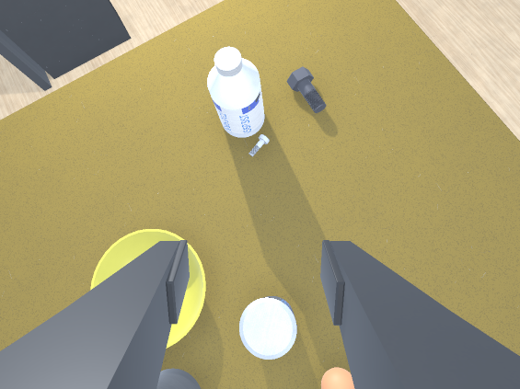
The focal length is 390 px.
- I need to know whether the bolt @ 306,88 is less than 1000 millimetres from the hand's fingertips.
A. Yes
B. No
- A
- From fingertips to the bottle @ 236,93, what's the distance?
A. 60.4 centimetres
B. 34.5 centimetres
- B
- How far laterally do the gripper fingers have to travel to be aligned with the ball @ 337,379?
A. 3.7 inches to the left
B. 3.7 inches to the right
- B
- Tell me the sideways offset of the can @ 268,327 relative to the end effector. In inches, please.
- 0.6 inches to the right
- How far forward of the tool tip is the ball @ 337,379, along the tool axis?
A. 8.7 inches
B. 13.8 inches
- A
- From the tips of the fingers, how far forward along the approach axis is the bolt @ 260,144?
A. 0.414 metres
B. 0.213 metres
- A
